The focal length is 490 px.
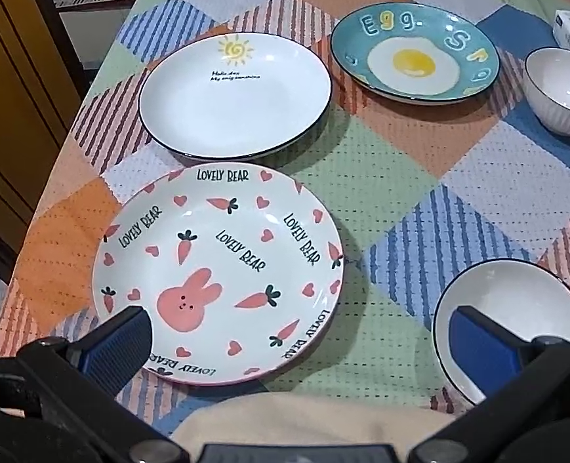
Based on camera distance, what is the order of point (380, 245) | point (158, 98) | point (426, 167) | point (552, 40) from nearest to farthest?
1. point (380, 245)
2. point (426, 167)
3. point (158, 98)
4. point (552, 40)

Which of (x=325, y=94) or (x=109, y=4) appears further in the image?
(x=109, y=4)

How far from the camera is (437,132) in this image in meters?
0.483

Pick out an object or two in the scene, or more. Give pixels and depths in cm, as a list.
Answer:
- white sun plate [234, 101]: 51.5 cm
- teal egg plate [414, 58]: 54.4 cm
- bunny plate [218, 275]: 39.4 cm

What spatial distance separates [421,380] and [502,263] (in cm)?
10.5

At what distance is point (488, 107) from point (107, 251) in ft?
1.382

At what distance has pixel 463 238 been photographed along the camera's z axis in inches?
16.22

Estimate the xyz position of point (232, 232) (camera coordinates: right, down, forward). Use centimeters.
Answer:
(-4.5, 0.1, 41.7)

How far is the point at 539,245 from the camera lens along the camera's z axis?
1.312 ft

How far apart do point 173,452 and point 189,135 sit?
1.496ft

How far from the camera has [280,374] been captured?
34.6 centimetres

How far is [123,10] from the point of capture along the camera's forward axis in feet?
4.931

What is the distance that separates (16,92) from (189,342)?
0.526 m

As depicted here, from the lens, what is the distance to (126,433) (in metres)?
0.069

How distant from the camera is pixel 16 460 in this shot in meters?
0.056

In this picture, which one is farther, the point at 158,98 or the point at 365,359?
the point at 158,98

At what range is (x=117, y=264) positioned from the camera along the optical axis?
388 mm

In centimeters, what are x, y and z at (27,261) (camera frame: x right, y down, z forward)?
(-24.1, 3.2, 41.4)
